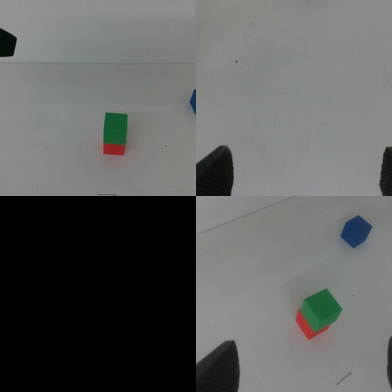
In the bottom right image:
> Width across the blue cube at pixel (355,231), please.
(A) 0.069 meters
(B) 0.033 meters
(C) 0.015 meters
(A)
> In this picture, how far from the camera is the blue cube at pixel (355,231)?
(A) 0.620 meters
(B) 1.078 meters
(A)
